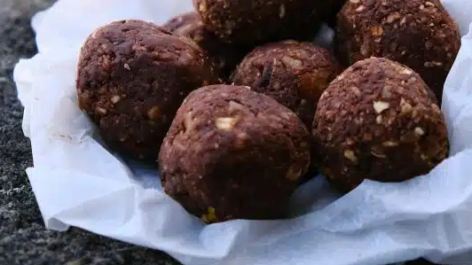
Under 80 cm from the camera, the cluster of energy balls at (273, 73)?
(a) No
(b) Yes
(b)
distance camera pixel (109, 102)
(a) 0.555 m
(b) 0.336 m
(b)
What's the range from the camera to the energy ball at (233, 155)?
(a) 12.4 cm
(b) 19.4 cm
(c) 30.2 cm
(c)
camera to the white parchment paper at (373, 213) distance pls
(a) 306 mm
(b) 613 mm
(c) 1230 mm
(a)
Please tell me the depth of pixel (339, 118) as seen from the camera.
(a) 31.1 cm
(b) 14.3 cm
(a)
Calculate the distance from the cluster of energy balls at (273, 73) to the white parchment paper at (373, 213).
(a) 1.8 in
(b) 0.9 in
(a)
